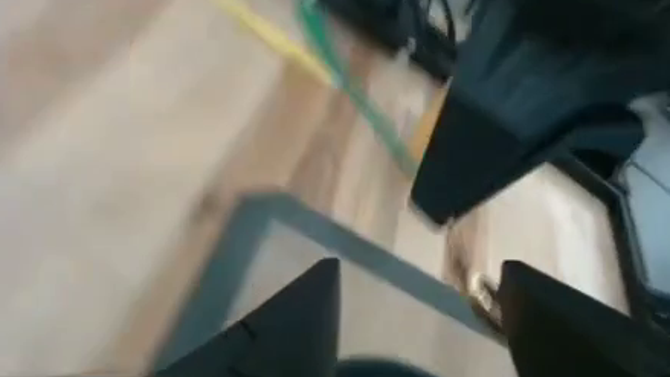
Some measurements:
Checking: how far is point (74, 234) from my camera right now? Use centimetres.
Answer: 24.4 centimetres or so.
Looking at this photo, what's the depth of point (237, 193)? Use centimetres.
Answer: Around 30.5 centimetres.
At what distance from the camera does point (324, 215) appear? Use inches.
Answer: Approximately 13.0 inches.
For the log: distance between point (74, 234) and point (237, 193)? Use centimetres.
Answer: Around 9.1 centimetres.
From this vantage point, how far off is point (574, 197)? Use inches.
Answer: Roughly 21.0 inches.
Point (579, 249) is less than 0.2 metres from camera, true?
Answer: no
